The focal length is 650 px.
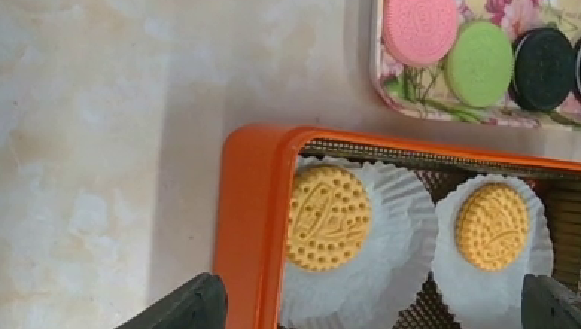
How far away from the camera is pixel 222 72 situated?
28.2 centimetres

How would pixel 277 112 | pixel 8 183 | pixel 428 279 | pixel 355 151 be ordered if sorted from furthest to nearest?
pixel 428 279 > pixel 277 112 > pixel 355 151 > pixel 8 183

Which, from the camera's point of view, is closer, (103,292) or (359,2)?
(103,292)

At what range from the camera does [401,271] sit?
12.22 inches

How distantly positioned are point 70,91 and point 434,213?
0.167m

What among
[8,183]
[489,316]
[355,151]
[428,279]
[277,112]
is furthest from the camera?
[489,316]

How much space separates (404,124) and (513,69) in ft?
0.241

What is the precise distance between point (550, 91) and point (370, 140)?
15.8 centimetres

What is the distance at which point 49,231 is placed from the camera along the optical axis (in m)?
0.255

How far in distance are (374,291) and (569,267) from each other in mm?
119

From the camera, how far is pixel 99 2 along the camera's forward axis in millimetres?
258

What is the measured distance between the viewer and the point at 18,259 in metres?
0.251

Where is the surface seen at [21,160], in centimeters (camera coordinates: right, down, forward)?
(-9.7, -0.1, 24.9)

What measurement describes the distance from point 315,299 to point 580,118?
0.680 feet

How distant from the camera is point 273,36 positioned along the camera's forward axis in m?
0.291

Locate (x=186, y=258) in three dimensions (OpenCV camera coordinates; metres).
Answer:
(-0.043, 0.040, 0.281)

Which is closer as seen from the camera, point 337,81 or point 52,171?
point 52,171

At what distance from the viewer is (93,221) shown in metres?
0.262

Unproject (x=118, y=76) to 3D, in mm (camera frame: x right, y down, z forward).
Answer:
(-66, -34, 263)

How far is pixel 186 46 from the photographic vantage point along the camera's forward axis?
0.900 ft

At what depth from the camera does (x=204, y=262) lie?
0.934 feet
